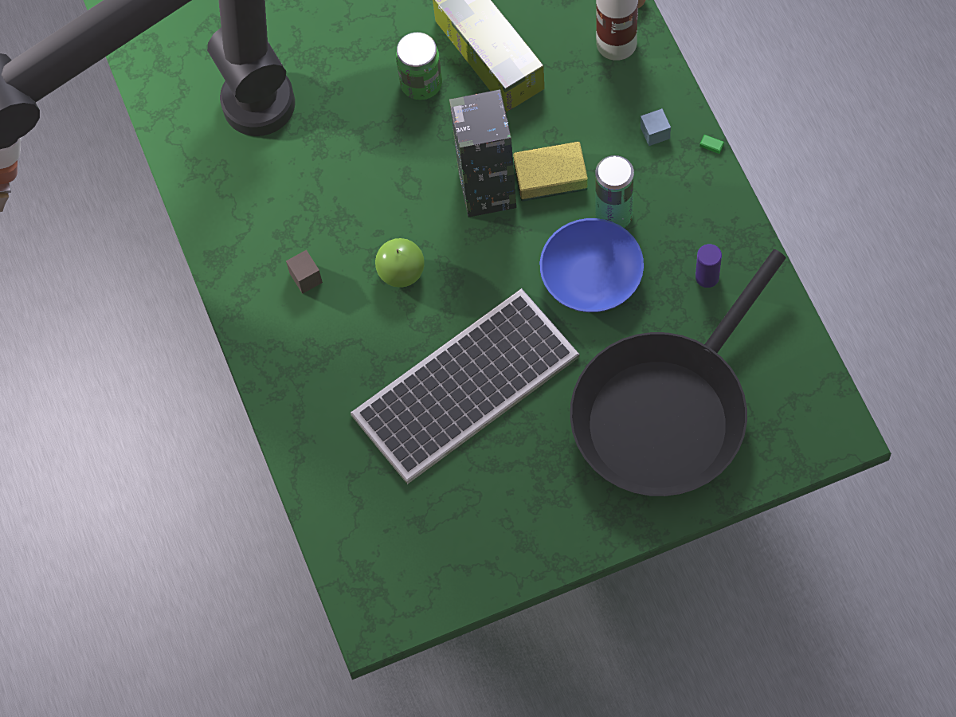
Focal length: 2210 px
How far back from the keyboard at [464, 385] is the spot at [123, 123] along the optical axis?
0.91 metres
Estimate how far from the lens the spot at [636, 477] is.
3.00 metres
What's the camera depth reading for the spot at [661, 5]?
4.01 metres
